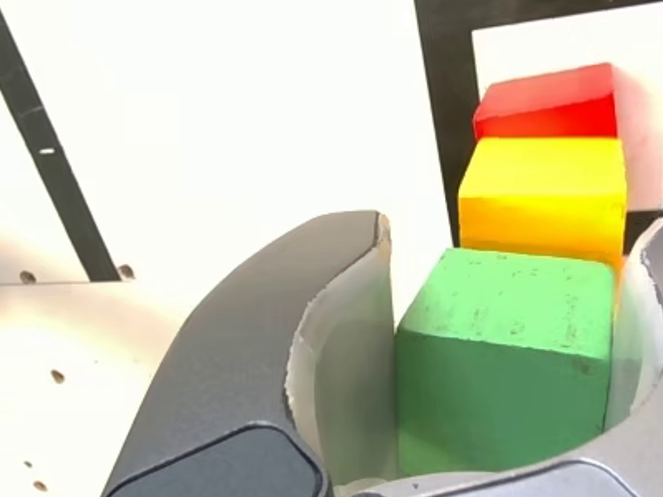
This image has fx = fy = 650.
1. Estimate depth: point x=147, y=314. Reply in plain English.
The depth is 33.9 cm.
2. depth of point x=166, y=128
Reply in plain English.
It's roughly 28.2 cm from the lens.
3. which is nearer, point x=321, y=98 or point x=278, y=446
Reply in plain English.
Point x=278, y=446, I think.
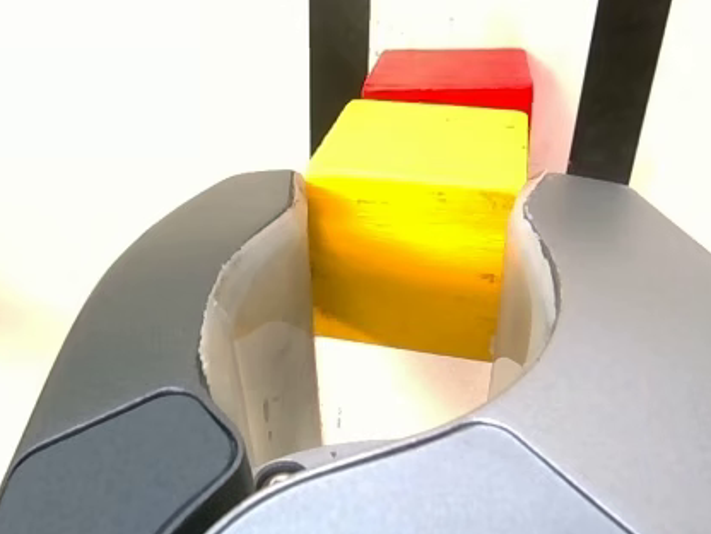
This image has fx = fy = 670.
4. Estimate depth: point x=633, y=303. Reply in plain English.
The depth is 7.8 cm.
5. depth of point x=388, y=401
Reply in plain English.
It's roughly 26.5 cm from the lens.
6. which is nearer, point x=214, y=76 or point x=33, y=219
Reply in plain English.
Point x=214, y=76, I think.
